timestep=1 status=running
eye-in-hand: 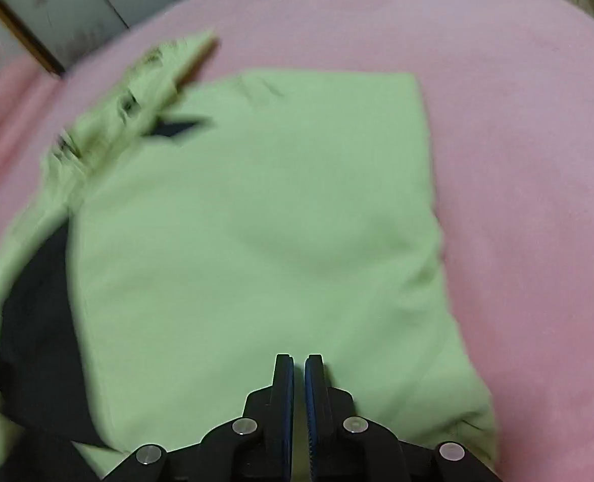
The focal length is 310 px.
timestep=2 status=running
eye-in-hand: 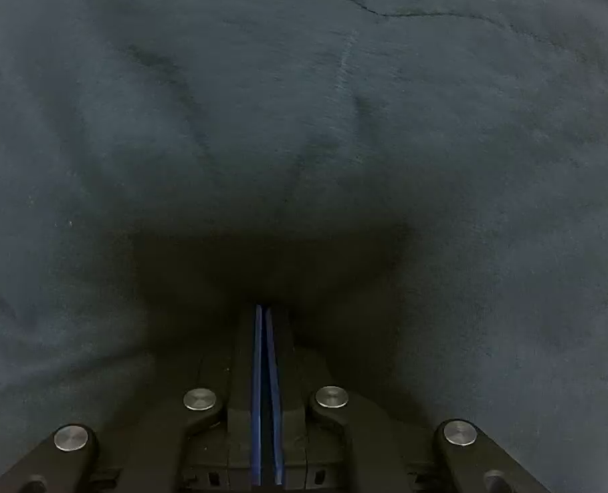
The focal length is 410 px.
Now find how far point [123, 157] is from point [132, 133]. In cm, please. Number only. 0.7
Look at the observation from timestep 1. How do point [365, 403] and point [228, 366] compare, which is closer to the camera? point [365, 403]
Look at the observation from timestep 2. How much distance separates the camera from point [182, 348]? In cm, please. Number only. 10.8
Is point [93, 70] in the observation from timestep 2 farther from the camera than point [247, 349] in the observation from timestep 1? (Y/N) N
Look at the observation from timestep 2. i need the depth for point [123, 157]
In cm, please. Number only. 9.9
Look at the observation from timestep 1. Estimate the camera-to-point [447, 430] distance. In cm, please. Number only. 8.9
